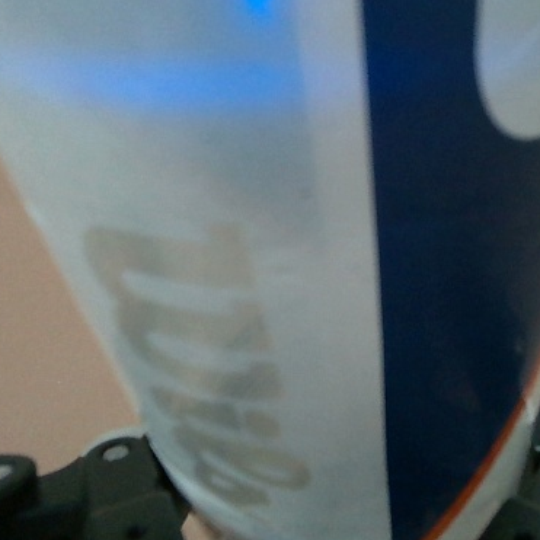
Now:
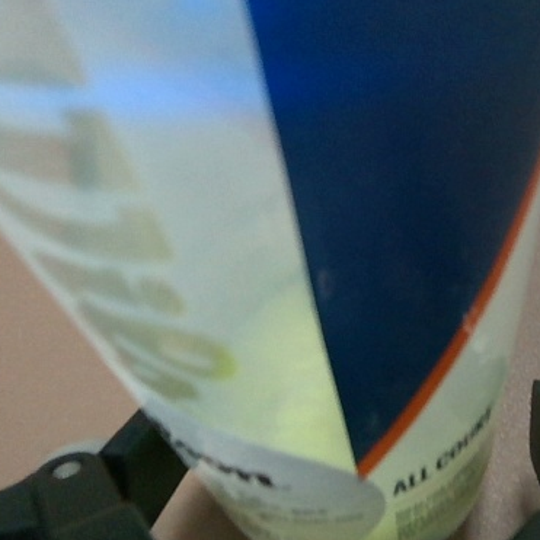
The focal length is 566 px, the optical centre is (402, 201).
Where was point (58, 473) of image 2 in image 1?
on the gripper
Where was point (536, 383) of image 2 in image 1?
on the gripper
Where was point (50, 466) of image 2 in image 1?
on the gripper
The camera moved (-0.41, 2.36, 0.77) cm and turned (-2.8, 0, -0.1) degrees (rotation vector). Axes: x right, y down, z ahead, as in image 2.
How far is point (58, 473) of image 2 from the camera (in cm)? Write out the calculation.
In image 1: it moves with the camera, so can't triangulate
Depth by eye ≈ 10.2 cm
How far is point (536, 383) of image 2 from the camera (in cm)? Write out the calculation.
In image 1: it moves with the camera, so can't triangulate
Depth by eye ≈ 14.8 cm
